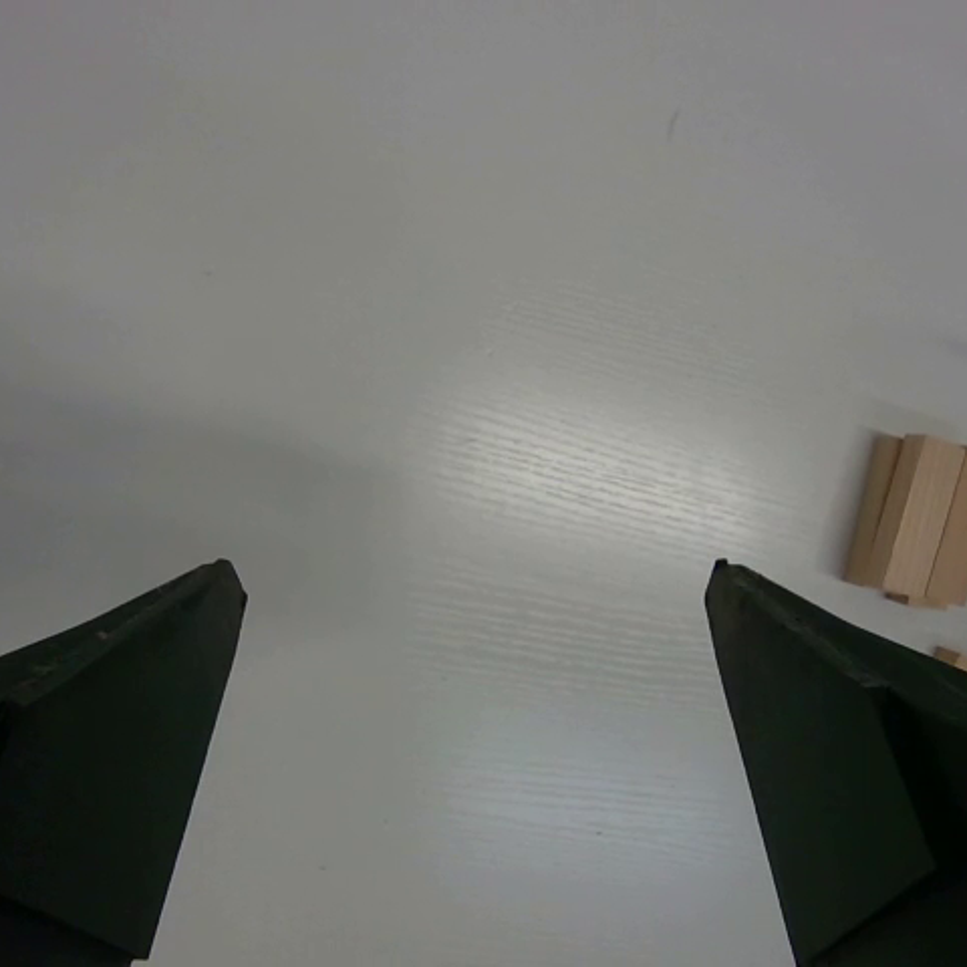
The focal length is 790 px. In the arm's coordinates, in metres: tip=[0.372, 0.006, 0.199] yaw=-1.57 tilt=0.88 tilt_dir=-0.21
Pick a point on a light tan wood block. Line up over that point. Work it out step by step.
Light tan wood block: pixel (911, 524)
Going straight down, the gripper lands at: (379, 521)
Offset right in the picture ≈ 0.245 m
Offset up in the picture ≈ -0.006 m
Picture right, in the arm's axes = (cos(yaw), sin(yaw)) = (cos(-1.57), sin(-1.57)) = (0.001, -1.000)
Picture up, in the arm's axes = (-sin(yaw), cos(yaw)) = (1.000, 0.001)
Move = offset right * picture right + offset up * picture up = 0.245 * (0.001, -1.000) + (-0.006) * (1.000, 0.001) = (-0.006, -0.245) m
New position = tip + move = (0.372, 0.006) + (-0.006, -0.245) = (0.366, -0.239) m
Length of the move = sqrt((-0.006)^2 + (-0.245)^2) = 0.245 m
Already lined up (within 0.02 m)? 0.245 >= 0.02, so no
